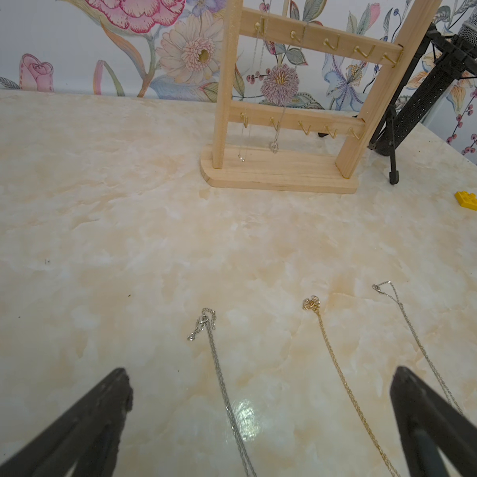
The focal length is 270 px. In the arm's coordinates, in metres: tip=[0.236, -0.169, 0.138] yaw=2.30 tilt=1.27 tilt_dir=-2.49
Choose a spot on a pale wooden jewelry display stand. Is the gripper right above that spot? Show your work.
Pale wooden jewelry display stand: pixel (280, 175)
Where the gripper would land: (221, 450)
Error right in the picture: about 0.053 m
Error up in the picture: about 0.303 m
Picture right, in the arm's axes = (cos(yaw), sin(yaw)) = (cos(2.30), sin(2.30)) = (-0.666, 0.746)
Picture up, in the arm's axes = (-sin(yaw), cos(yaw)) = (-0.746, -0.666)
Move = error right * picture right + error up * picture up = 0.053 * (-0.666, 0.746) + 0.303 * (-0.746, -0.666) = (-0.261, -0.162) m
New position = tip + move = (0.236, -0.169) + (-0.261, -0.162) = (-0.025, -0.331) m
Length of the move = sqrt((-0.261)^2 + (-0.162)^2) = 0.307 m
Lined up (within 0.02 m)? 0.307 >= 0.02, so no
